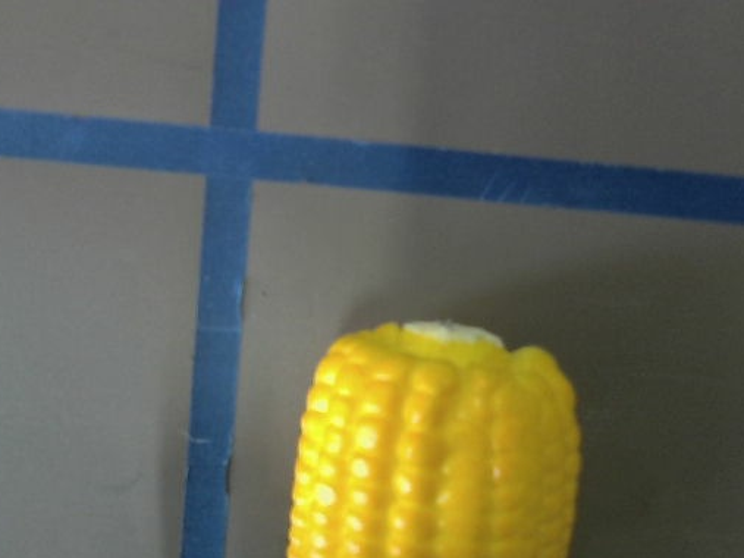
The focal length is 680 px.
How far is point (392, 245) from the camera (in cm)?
14.4
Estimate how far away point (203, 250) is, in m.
0.145
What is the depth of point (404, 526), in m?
0.107
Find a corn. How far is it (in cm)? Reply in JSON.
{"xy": [436, 470], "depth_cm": 10.6}
